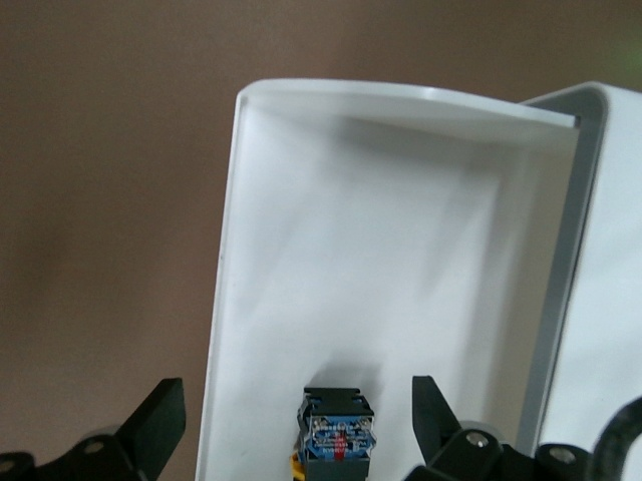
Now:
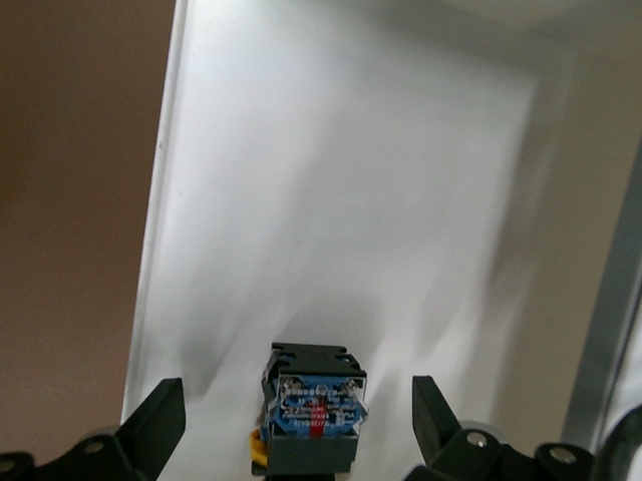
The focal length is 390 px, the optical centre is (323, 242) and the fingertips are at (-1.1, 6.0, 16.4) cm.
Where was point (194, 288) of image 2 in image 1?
[246, 351]
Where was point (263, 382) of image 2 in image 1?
[298, 418]
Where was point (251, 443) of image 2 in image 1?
[291, 464]
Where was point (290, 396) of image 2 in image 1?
[319, 430]
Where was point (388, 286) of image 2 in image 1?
[390, 342]
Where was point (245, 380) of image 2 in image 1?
[285, 416]
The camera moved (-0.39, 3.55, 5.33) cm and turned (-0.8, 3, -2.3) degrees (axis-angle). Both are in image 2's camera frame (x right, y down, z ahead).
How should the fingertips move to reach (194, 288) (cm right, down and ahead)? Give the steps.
Same point in image 1: (246, 351)
Lens distortion: small
Without the rotation = (246, 351) rotated by (0.8, -3, 2.3) degrees = (221, 343)
Shift in y = 343 - 288 = 55 px
Pixels from centre = 343 - 242 = 101 px
Depth = (focal length * move down - pixels from centre * move ahead) / shift = (390 * 3.55 - 101 * 5.33) / 55 = (1384.5 - 538.33) / 55 = 846.17 / 55 = 15.4 cm
Right of the camera = (x - centre x) * depth / focal length = (194 - 323) * 15.4 / 390 = -5.1 cm
Down from the camera = (y - centre y) * depth / focal length = (288 - 242) * 15.4 / 390 = 1.8 cm
From the fingertips = (right, down, depth) - fingertips = (-5.1, 1.8, 15.4) - (-1.1, 6.0, 16.4) = (-4.0, -4.2, -1.0) cm
Is that point where the fingertips would close? no
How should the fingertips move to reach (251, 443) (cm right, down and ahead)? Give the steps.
Same point in image 1: (291, 464)
Lens distortion: small, but the parallax is too slight for a reliable depth
Estimated depth ≈ 15.3 cm
Right of the camera = (x - centre x) * depth / focal length = (251 - 323) * 15.3 / 390 = -2.8 cm
Down from the camera = (y - centre y) * depth / focal length = (443 - 242) * 15.3 / 390 = 7.9 cm
From the fingertips = (right, down, depth) - fingertips = (-2.8, 7.9, 15.3) - (-1.1, 6.0, 16.4) = (-1.7, 1.9, -1.1) cm
Is that point where the fingertips would close? no
